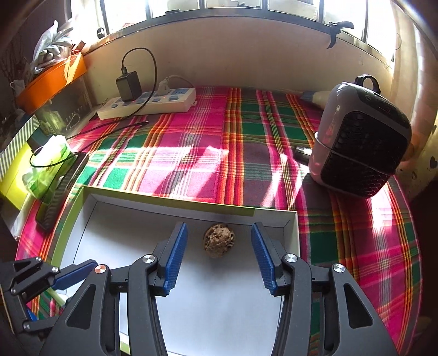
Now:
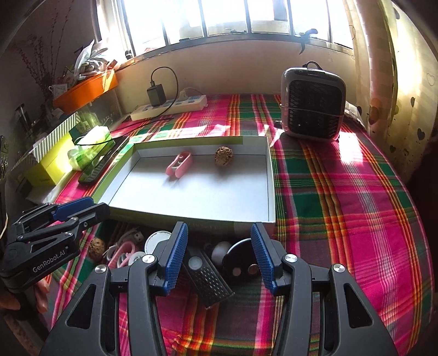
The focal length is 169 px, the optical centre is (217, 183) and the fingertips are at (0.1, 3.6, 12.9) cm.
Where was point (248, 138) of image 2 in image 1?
[263, 211]
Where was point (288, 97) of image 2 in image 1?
[337, 134]
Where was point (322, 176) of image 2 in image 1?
[351, 263]
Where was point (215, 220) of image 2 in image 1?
out of view
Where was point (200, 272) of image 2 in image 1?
out of view
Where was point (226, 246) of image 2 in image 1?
out of view
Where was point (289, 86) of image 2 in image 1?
[344, 118]
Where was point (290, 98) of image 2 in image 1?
[340, 137]
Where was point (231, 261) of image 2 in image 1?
out of view
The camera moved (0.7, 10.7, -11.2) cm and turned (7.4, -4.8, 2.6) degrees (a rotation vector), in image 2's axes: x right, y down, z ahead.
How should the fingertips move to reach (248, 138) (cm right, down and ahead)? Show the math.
In image 1: (263, 211)
Lens distortion: small
Corrected for the turn = (263, 211) rotated by (-7.4, 4.8, -2.6) degrees = (282, 233)
Shift in y = 233 - 138 = 95 px
Pixels from centre = 233 - 183 = 50 px
Depth = (focal length × move down - pixels from centre × move ahead) / shift = (169 × 10.7 - 50 × (-11.2)) / 95 = (1808.3 - (-560)) / 95 = 2368.3 / 95 = 24.9 cm
Right of the camera ≈ 4.7 cm
Down from the camera ≈ -6.9 cm
Offset = (right, down, depth) - fingertips = (4.7, -6.9, 24.9) - (0.1, 3.6, 12.9) = (4.6, -10.5, 12.0) cm
If I closed now, would that point be between the fingertips? no
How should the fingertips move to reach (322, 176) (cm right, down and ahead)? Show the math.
In image 1: (351, 263)
Lens distortion: too large to triangulate
Depth ≈ 21.5 cm
Right of the camera ≈ 15.6 cm
Down from the camera ≈ -1.1 cm
Offset = (right, down, depth) - fingertips = (15.6, -1.1, 21.5) - (0.1, 3.6, 12.9) = (15.5, -4.7, 8.6) cm
If I closed now, would that point be between the fingertips? no
